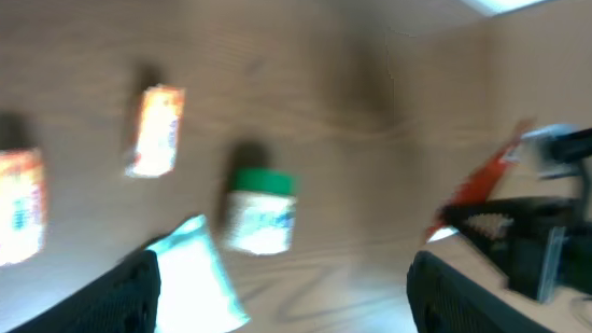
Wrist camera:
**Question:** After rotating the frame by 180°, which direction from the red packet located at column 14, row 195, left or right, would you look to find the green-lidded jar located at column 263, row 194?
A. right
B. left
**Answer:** B. left

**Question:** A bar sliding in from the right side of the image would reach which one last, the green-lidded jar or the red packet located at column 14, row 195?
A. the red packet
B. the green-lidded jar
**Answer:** A. the red packet

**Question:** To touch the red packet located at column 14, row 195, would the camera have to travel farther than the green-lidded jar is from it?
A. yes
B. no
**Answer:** B. no

